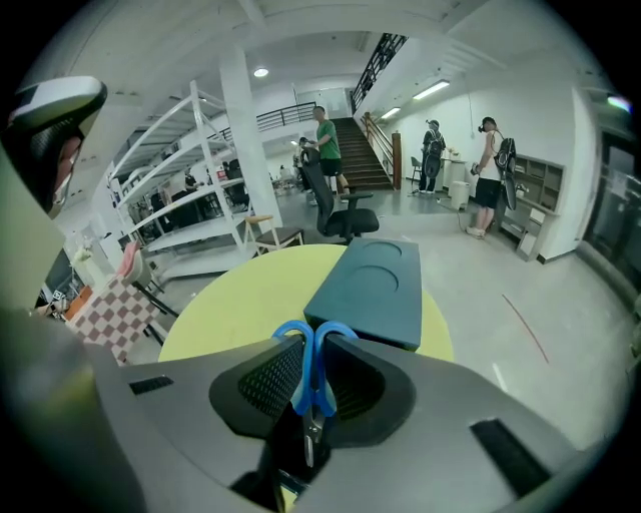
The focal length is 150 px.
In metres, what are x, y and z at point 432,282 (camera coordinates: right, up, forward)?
(1.015, -0.205, 1.141)

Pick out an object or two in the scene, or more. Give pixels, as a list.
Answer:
- blue scissors [313,370]

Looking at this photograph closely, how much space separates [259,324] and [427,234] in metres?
2.174

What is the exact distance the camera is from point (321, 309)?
0.196 metres

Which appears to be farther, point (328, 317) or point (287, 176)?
point (287, 176)

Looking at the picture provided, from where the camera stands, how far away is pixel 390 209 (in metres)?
1.849

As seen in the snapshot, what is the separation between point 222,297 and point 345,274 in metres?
0.320

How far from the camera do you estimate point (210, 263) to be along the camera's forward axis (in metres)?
1.631

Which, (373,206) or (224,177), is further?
(373,206)

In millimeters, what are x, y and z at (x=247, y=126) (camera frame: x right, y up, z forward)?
(-686, 1300, 1115)

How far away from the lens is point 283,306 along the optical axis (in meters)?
0.302

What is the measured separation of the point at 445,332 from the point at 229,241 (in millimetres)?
2428

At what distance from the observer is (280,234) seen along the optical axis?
4.448 feet

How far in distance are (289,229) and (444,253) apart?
5.563 feet

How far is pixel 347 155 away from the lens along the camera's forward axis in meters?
3.397

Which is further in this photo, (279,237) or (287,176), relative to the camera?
(287,176)

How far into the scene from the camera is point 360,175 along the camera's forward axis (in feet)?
10.283

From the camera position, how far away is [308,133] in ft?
14.792
